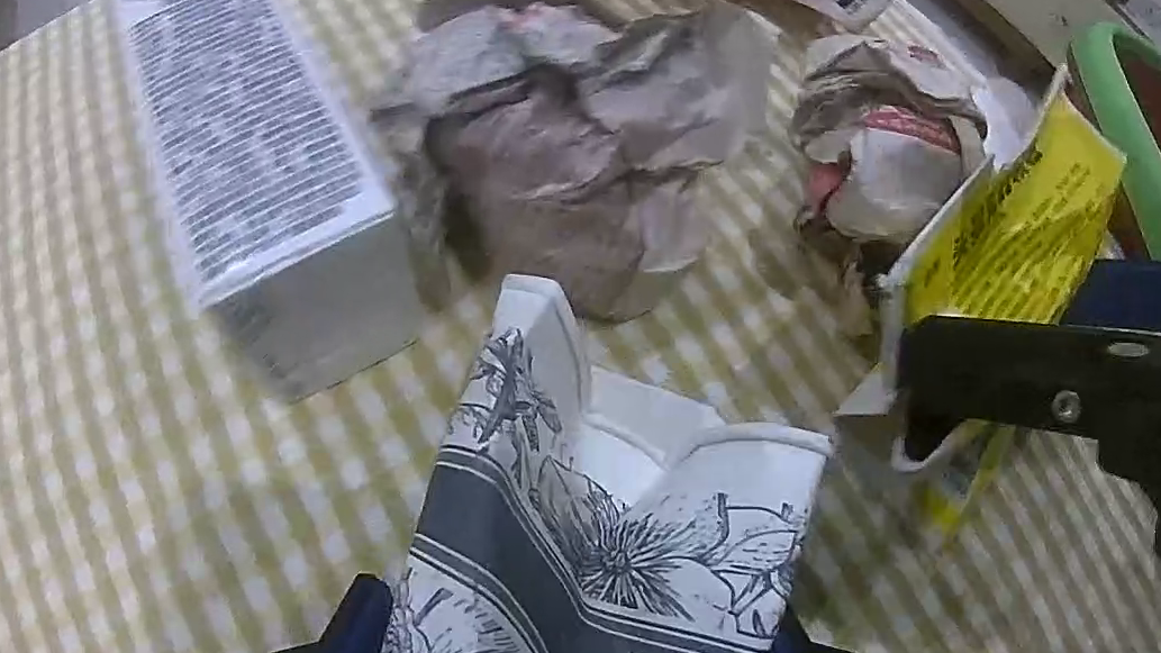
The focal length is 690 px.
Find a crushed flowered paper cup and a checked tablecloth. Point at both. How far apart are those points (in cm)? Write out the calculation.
Crushed flowered paper cup: pixel (599, 596), depth: about 10.6 cm
Checked tablecloth: pixel (3, 450), depth: about 13.0 cm
Difference in the image plane: about 14.7 cm
Depth difference = 13.0 - 10.6 = 2.4 cm
Distance = sqrt(difference in the image plane^2 + depth difference^2) = sqrt(14.7^2 + 2.4^2) = 14.9 cm
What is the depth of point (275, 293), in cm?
10.6
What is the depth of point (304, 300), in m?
0.113
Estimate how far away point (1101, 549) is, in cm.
15.3
